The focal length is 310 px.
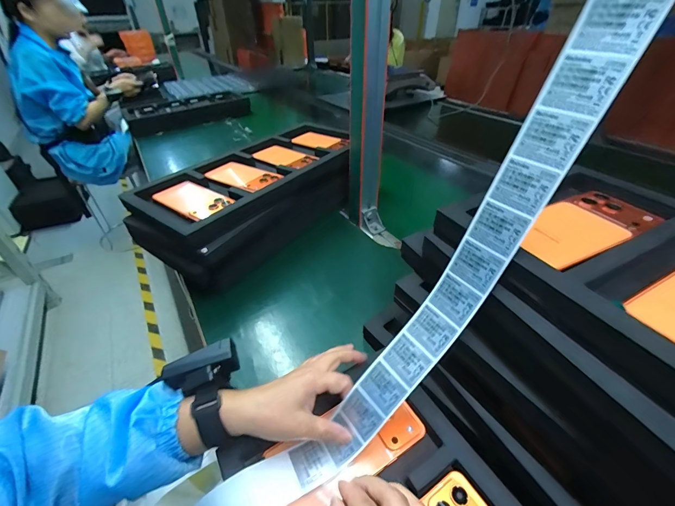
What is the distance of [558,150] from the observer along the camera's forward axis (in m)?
0.223

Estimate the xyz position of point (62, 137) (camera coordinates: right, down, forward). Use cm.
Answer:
(-119.2, -50.0, 133.6)

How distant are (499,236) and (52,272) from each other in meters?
2.062

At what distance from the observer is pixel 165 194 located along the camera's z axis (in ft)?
1.840

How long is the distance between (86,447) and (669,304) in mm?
467

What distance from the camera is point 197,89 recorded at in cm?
157.6

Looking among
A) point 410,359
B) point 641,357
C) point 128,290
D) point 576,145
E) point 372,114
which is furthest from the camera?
point 128,290

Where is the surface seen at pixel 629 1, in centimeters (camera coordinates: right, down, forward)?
(18.0, -15.5, 19.0)

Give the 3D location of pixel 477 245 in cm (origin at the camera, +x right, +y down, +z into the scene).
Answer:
(12.3, -0.6, 27.0)

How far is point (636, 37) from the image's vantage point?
7.49 inches

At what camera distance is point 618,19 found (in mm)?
196

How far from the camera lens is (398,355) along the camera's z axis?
0.992ft

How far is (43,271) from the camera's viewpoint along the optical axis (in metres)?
1.533

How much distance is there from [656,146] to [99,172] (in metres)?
2.153

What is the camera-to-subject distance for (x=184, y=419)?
0.912 feet

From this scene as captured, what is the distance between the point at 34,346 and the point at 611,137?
2.397 metres

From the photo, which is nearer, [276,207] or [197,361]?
[197,361]

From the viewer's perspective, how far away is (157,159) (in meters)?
1.030

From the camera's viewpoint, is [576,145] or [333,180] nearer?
[576,145]

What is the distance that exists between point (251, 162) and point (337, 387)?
0.494 m

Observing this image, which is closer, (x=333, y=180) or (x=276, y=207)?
(x=276, y=207)

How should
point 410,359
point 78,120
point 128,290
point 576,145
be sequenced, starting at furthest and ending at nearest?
1. point 128,290
2. point 78,120
3. point 410,359
4. point 576,145

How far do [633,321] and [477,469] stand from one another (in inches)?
7.69
